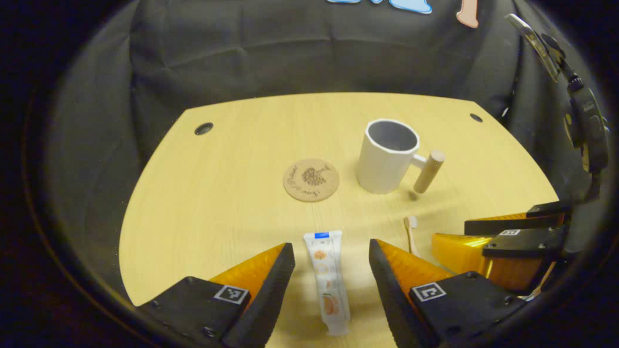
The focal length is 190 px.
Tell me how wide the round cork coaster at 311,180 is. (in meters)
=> 0.089 meters
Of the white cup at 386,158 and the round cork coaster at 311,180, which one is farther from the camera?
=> The more distant is the round cork coaster.
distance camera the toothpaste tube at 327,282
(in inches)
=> Estimated at 6.7 inches.
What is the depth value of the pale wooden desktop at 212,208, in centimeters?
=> Depth: 24.8 centimeters.
